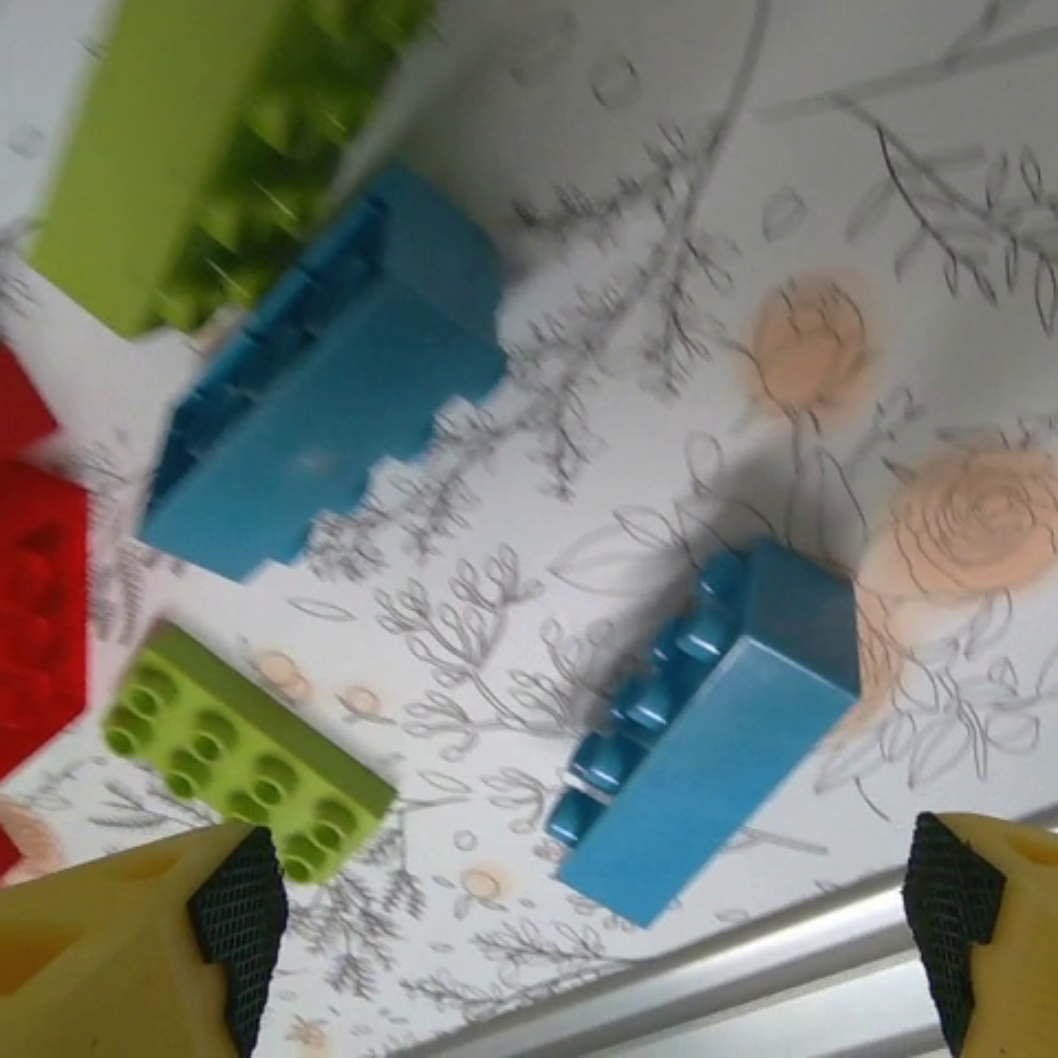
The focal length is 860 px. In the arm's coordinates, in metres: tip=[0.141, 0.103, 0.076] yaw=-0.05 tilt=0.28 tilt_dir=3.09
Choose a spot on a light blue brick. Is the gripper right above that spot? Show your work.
Light blue brick: at (721, 728)
Spot straight below the gripper: (674, 633)
Offset right in the image: about 0.009 m
Offset up in the image: about -0.009 m
Image right, in the arm's axes = (cos(yaw), sin(yaw)) = (cos(-0.05), sin(-0.05)) = (0.999, -0.050)
Image up, in the arm's axes = (-sin(yaw), cos(yaw)) = (0.050, 0.999)
Move = offset right * image right + offset up * image up = 0.009 * (0.999, -0.050) + (-0.009) * (0.050, 0.999) = (0.009, -0.009) m
Goal = tip + move = (0.141, 0.103) + (0.009, -0.009) = (0.150, 0.094) m
Distance to move = sqrt(0.009^2 + (-0.009)^2) = 0.013 m
Lined up (within 0.02 m)? 0.013 < 0.02, so yes
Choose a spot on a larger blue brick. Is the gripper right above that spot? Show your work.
Larger blue brick: at (325, 408)
Spot straight below the gripper: (674, 633)
Offset right in the image: about -0.048 m
Offset up in the image: about 0.037 m
Image right, in the arm's axes = (cos(yaw), sin(yaw)) = (cos(-0.05), sin(-0.05)) = (0.999, -0.050)
Image up, in the arm's axes = (-sin(yaw), cos(yaw)) = (0.050, 0.999)
Move = offset right * image right + offset up * image up = -0.048 * (0.999, -0.050) + 0.037 * (0.050, 0.999) = (-0.046, 0.039) m
Goal = tip + move = (0.141, 0.103) + (-0.046, 0.039) = (0.095, 0.142) m
Distance to move = sqrt((-0.046)^2 + 0.039^2) = 0.060 m
Lined up (within 0.02 m)? 0.060 >= 0.02, so no
